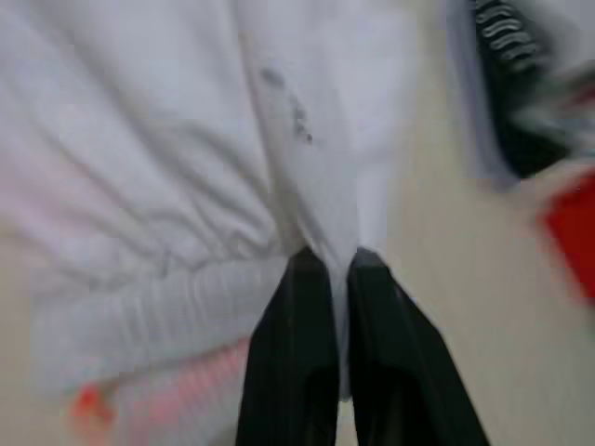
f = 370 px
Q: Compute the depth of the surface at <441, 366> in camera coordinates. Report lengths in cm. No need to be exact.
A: 6cm from the camera.
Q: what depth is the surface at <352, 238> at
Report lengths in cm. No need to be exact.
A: Looks like 8cm.
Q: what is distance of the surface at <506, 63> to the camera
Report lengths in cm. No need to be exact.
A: Depth: 36cm.
